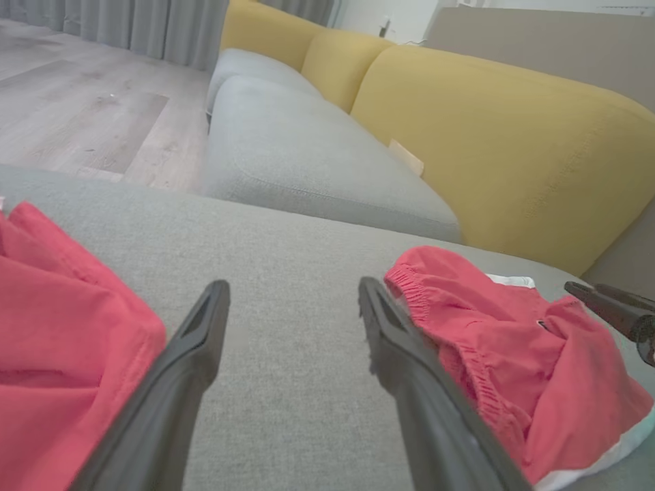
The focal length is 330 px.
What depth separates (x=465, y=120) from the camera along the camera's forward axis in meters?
0.928

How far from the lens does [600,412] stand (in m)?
0.244

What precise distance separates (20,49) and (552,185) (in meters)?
2.907

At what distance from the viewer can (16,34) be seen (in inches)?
85.24

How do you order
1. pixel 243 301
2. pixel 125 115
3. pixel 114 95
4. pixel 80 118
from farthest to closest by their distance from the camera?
pixel 114 95, pixel 125 115, pixel 80 118, pixel 243 301

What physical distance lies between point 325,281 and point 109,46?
3670 mm

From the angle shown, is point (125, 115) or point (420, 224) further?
point (125, 115)

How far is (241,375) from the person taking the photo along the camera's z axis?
19.8cm

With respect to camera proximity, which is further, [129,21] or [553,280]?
[129,21]

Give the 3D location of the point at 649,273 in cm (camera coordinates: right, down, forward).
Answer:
(70.7, 6.3, 77.4)

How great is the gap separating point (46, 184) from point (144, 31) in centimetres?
351.6

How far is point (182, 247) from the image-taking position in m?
0.281

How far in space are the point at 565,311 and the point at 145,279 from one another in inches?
15.36

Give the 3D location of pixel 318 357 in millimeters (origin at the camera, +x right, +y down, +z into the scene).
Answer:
(-6, 79, 232)

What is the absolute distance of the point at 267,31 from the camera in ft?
8.142

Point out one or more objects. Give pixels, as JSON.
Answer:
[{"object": "shorts", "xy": [503, 348]}]

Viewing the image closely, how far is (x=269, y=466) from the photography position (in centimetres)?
16.4

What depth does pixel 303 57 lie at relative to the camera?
8.496 feet
